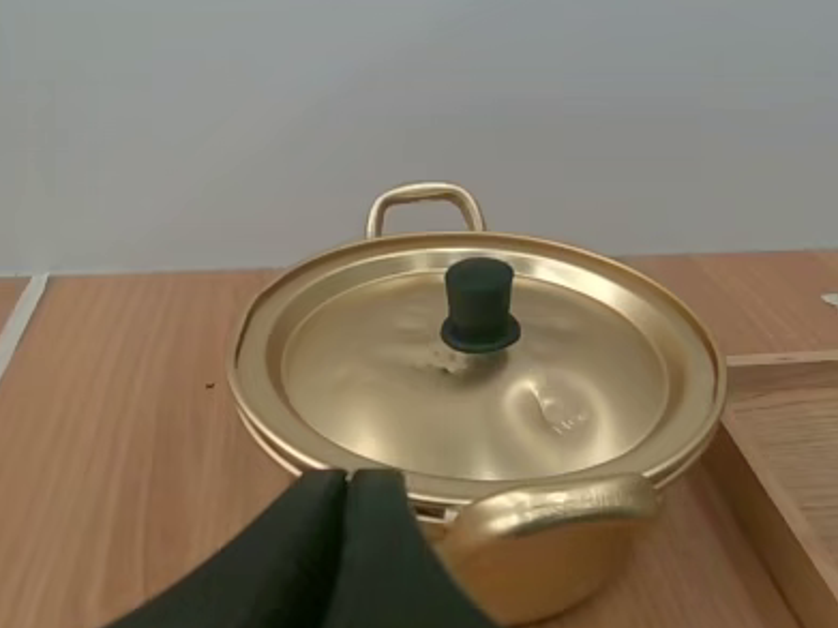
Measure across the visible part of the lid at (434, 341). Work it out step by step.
Actual size ~ 16.7 cm
Edges: (261, 296), (719, 417)
Apparent size = sqrt((719 - 261)**2 + (417 - 296)**2) = 474 px
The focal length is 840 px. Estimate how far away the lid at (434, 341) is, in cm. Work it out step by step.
Depth = focal length * actual size / apparent size = 840 * 16.7 / 474 = 29.6 cm
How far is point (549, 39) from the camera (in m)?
0.439
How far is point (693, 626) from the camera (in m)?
0.275
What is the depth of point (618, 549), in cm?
25.7
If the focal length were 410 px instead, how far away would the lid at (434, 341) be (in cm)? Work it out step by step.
Depth = focal length * actual size / apparent size = 410 * 16.7 / 474 = 14.4 cm
